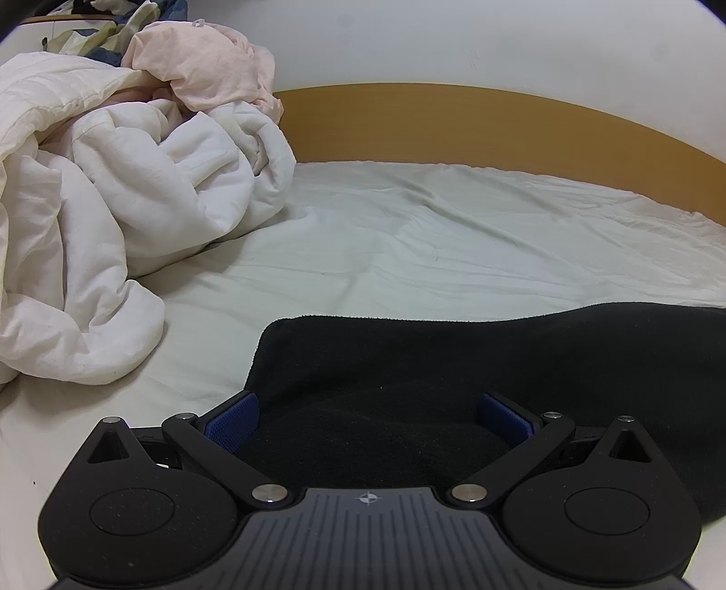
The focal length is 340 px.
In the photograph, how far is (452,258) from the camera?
0.329 m

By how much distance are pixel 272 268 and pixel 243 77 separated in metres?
0.281

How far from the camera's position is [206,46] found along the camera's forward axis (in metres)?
0.296

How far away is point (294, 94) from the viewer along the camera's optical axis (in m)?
0.787

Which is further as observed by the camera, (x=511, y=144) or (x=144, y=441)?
(x=511, y=144)

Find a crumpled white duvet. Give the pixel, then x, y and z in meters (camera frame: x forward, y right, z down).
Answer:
[114, 227], at (0.210, -0.201, -0.068)

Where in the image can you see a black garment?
(477, 363)

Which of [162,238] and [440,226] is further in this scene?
[440,226]

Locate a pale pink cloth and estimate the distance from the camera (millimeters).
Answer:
[204, 68], 303 millimeters

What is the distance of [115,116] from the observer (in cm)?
20.2

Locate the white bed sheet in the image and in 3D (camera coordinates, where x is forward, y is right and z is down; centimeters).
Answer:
[431,236], at (37.7, 7.6, -8.7)

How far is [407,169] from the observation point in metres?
0.754

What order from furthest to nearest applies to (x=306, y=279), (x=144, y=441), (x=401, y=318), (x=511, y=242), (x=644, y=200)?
(x=644, y=200) > (x=511, y=242) > (x=306, y=279) > (x=401, y=318) > (x=144, y=441)

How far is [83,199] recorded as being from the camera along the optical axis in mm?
182

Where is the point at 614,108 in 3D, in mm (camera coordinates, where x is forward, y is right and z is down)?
(646, 722, -592)

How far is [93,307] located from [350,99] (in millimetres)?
832

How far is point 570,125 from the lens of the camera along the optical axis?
27.21 inches

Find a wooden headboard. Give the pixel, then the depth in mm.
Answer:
(477, 123), 750 mm

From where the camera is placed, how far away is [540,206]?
0.504 meters

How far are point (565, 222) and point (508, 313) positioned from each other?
30.8cm

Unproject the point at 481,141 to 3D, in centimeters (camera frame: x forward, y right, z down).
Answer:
(77.3, 30.6, -44.9)

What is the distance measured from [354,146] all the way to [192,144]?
62.8 centimetres
